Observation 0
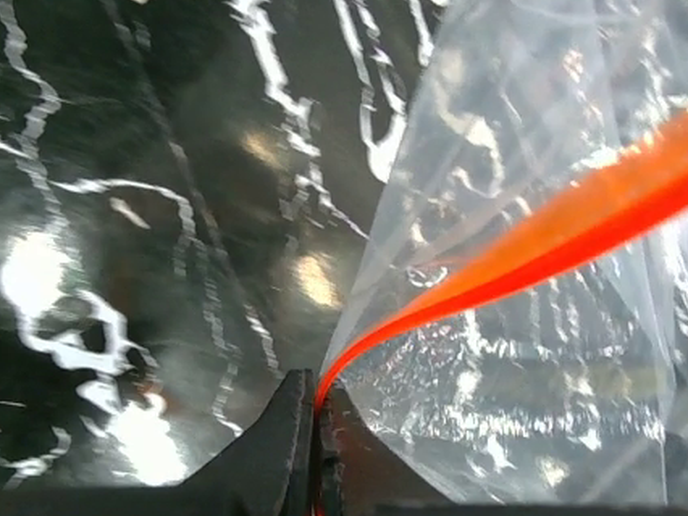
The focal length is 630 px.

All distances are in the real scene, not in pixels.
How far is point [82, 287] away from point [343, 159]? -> around 100 millimetres
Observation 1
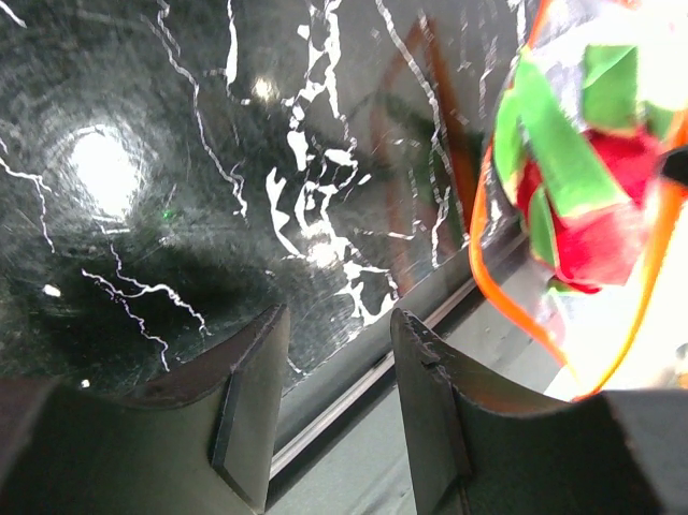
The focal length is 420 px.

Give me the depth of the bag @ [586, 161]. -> around 198 millimetres
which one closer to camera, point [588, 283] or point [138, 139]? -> point [138, 139]
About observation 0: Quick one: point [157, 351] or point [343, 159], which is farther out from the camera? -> point [343, 159]
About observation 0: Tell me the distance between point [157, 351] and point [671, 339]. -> around 285 millimetres
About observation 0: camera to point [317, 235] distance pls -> around 222 millimetres
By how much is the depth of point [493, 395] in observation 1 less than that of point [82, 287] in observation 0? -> 110 millimetres
